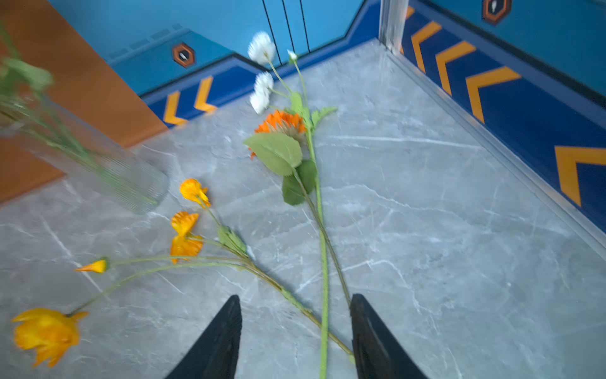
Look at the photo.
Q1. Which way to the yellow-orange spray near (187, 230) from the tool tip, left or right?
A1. left

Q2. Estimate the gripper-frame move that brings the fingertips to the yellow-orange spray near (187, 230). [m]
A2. left by 0.168 m, down by 0.126 m, forward by 0.210 m

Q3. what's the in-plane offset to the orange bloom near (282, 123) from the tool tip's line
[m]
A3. left by 0.018 m, up by 0.014 m

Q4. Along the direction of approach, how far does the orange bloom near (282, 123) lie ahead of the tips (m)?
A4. around 0.281 m

